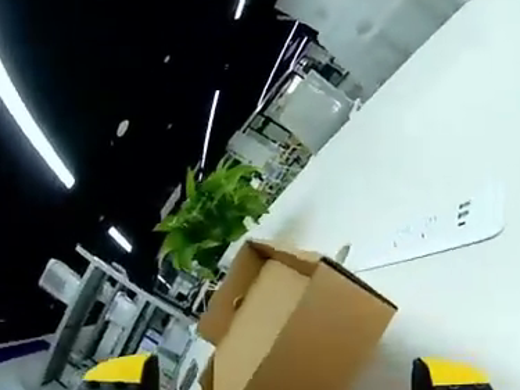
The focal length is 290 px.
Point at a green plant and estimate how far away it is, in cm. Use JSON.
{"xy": [207, 222], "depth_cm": 74.2}
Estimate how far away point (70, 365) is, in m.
2.70
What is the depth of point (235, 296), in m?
0.40
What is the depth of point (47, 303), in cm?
302.9
